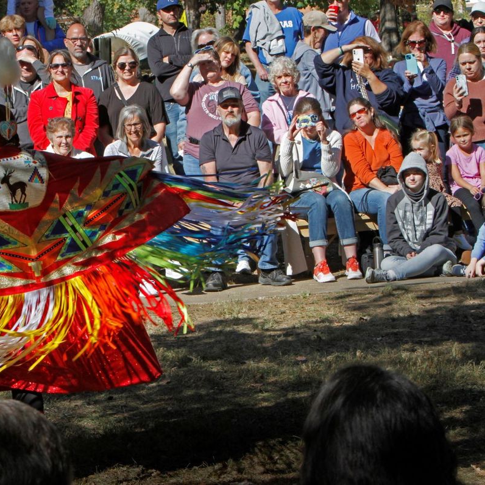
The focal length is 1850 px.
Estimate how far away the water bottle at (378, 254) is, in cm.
1623.4
